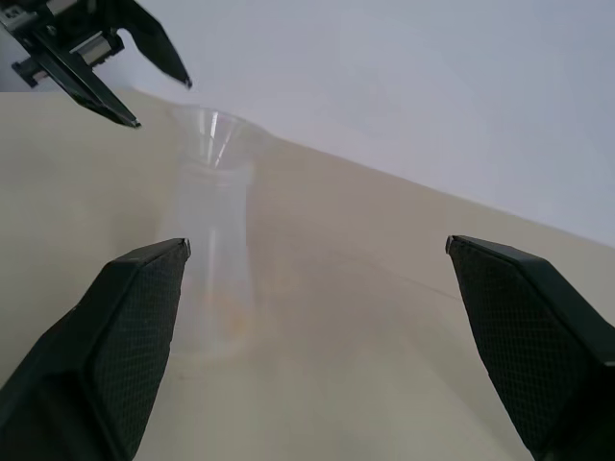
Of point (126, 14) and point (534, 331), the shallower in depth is point (534, 331).
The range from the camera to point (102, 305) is 6.3 cm.
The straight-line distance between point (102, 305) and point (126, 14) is 22.5 cm.
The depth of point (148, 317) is 7.3 cm.
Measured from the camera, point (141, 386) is 7.0 cm away.
